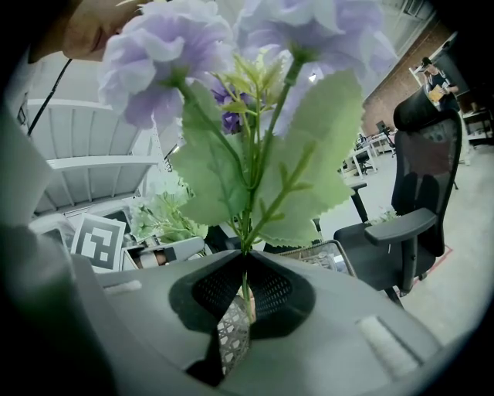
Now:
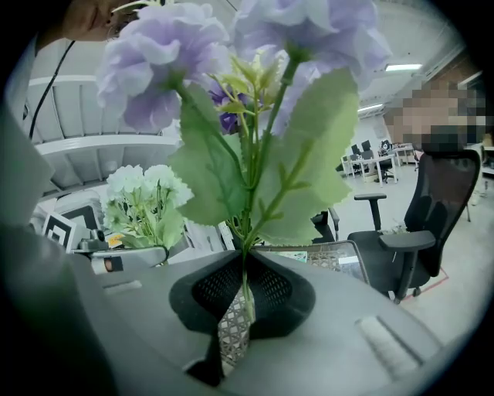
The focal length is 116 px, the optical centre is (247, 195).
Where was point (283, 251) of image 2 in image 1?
hidden
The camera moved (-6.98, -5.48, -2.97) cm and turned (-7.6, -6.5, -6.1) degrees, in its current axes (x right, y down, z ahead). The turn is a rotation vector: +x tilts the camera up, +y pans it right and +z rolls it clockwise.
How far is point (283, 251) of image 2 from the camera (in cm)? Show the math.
Match in image 1: hidden, so can't triangulate
Estimated depth ~ 55.5 cm
